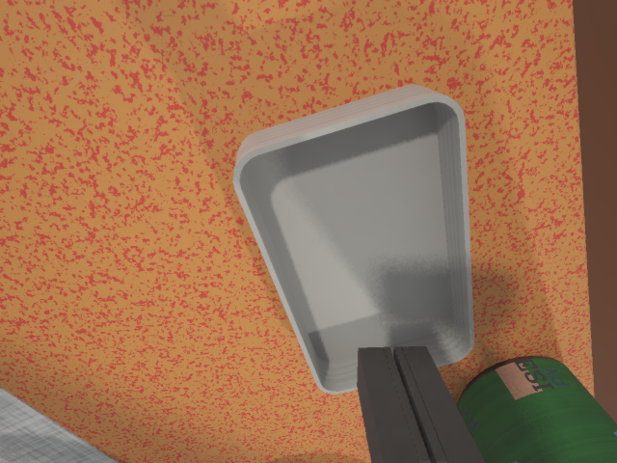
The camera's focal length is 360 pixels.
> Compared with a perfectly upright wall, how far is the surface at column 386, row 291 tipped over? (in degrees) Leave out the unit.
90
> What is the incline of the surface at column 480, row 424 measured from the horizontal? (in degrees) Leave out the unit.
90
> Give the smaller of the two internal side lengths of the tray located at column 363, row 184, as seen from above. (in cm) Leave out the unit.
6.7
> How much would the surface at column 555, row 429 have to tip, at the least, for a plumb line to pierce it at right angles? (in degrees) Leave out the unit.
90
